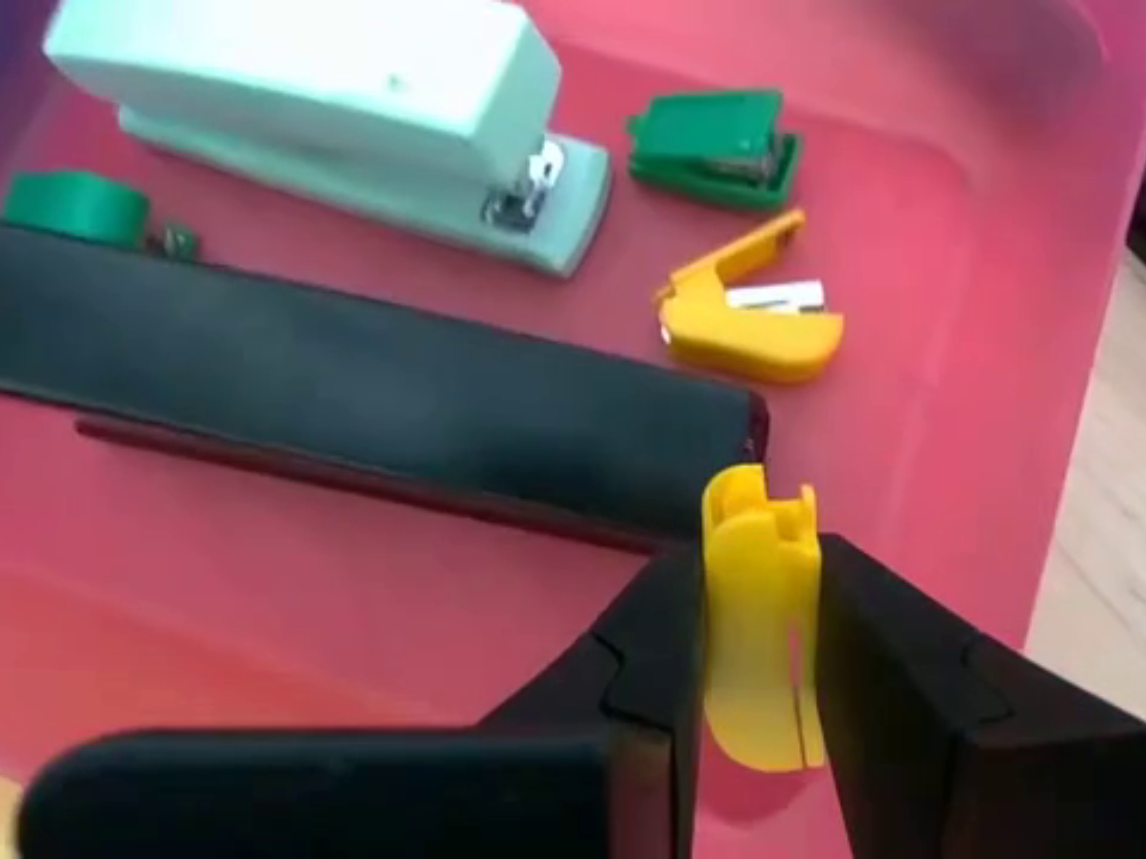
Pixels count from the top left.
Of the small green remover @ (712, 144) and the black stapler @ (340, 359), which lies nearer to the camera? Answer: black stapler
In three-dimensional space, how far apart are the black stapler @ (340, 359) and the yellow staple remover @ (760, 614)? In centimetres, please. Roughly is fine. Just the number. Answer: 8
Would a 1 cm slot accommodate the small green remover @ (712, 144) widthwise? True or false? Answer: False.
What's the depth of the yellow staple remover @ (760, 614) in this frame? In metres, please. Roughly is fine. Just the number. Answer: 0.09
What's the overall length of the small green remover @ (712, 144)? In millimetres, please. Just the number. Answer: 39
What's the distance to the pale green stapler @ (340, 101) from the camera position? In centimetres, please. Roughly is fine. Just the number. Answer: 14
